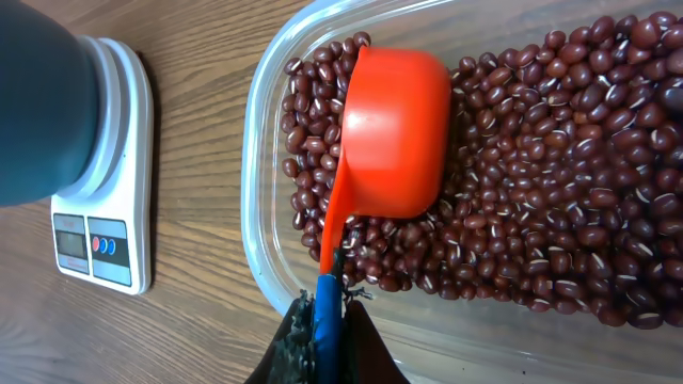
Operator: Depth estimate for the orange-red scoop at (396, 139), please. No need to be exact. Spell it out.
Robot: One hundred nine millimetres
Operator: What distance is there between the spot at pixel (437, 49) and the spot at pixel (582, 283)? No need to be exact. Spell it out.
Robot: One hundred twenty millimetres
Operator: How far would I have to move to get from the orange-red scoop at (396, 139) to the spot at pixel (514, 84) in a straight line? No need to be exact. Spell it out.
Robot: Fifty-one millimetres
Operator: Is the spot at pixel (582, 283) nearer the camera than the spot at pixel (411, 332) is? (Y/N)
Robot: Y
